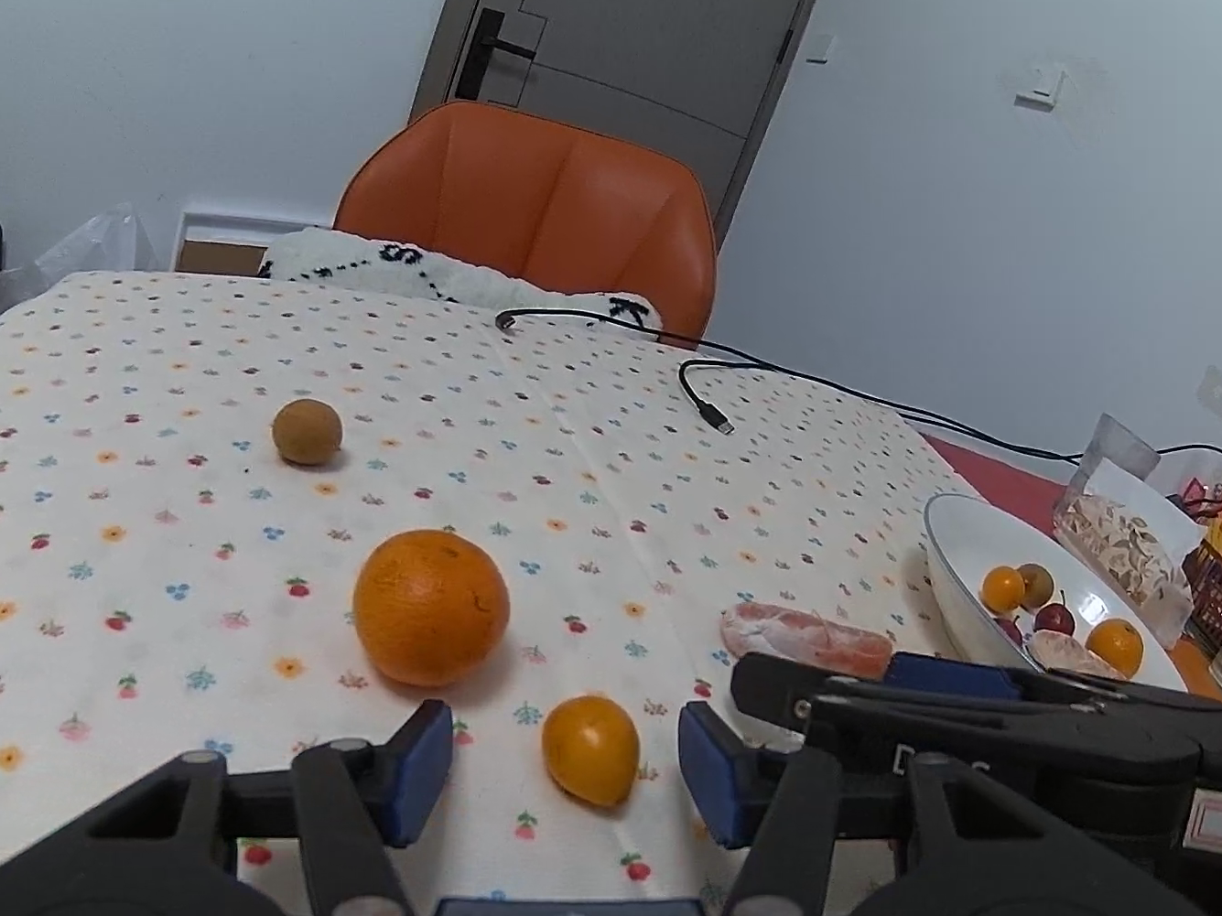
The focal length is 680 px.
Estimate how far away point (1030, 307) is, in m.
0.881
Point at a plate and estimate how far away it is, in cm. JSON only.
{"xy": [970, 535], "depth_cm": 34.3}
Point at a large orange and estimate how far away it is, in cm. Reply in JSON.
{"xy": [431, 606], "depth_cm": 16.2}
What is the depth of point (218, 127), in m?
1.177
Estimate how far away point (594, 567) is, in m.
0.250
